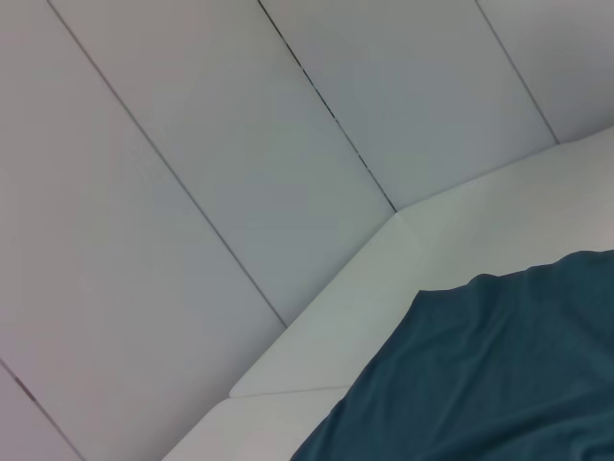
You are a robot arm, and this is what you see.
The camera depth at the panelled wall at 192,145 is 1.068 metres.
When the spot at pixel 151,240 and the spot at pixel 363,147 are compared by camera distance, the farther is the spot at pixel 363,147.
The spot at pixel 155,360 and the panelled wall at 192,145 are 0.387 metres apart.
In the comparison between the spot at pixel 484,427 and the spot at pixel 155,360, the closer to the camera is the spot at pixel 484,427.
Comparing the spot at pixel 244,427 with the spot at pixel 362,148, the object at greater depth is the spot at pixel 362,148.
